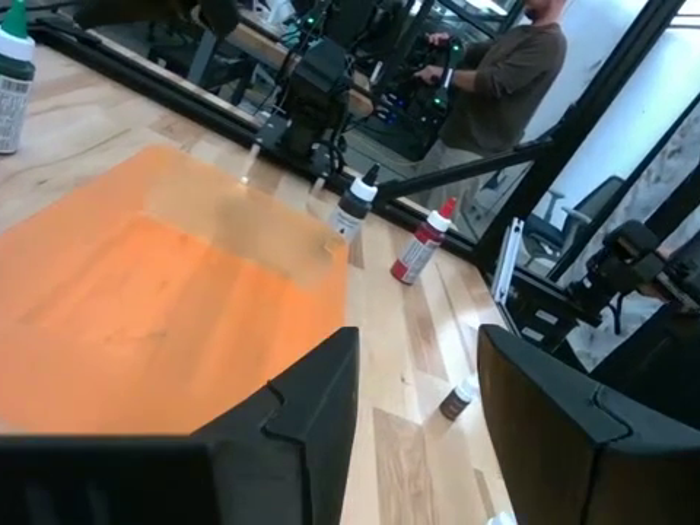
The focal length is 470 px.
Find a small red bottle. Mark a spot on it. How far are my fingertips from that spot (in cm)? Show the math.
Where the fingertips would meet: pixel (423, 349), depth ≈ 11.0 cm
Small red bottle: pixel (413, 260), depth ≈ 60.8 cm
Ahead = object depth - fingertip depth = 60.8 - 11.0 = 49.8 cm
Right of the fingertips ≈ 3.3 cm
Down from the fingertips ≈ -2.8 cm
Total distance = √(ahead² + right² + down²) = √(49.8² + 3.3² + (-2.8)²) = 50.0 cm
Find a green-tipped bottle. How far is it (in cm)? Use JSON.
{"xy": [5, 70], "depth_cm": 36.5}
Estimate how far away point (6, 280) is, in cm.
25.8
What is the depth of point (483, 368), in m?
0.10
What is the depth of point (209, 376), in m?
0.32
